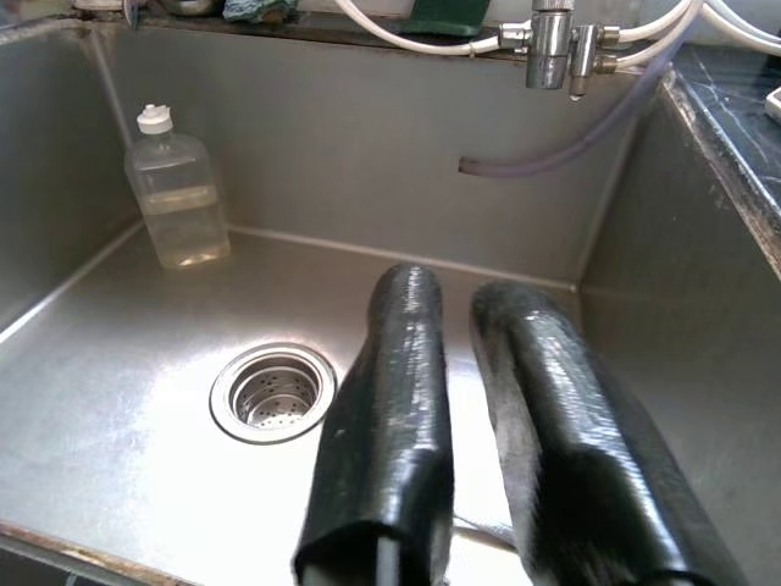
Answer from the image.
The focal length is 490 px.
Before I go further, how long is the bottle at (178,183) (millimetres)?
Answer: It's 166 millimetres long.
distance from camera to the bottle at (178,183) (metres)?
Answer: 0.474 metres.
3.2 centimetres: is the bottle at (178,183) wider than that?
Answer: Yes.
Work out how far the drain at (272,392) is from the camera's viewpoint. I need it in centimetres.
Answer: Looks like 43.2 centimetres.
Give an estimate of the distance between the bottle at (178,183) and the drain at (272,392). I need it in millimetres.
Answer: Estimated: 221 millimetres.
